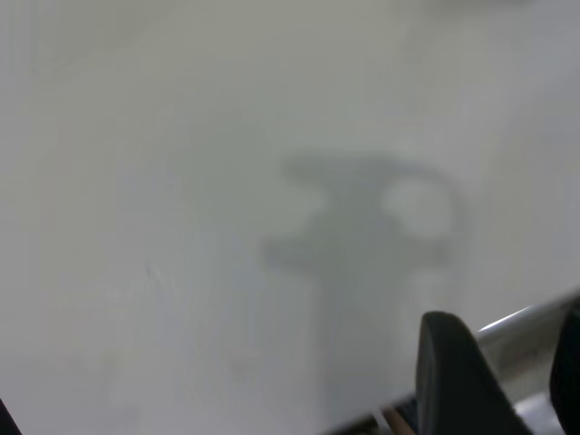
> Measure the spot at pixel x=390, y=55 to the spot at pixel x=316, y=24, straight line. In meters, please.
0.07 meters.
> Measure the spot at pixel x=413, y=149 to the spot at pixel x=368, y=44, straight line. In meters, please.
0.10 meters.
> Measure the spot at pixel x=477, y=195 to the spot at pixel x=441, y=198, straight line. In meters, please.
0.03 meters.
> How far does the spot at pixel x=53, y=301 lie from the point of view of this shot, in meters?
0.58 meters.
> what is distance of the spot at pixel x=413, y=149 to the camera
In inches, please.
20 inches.
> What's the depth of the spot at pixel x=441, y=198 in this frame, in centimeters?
51 centimeters.
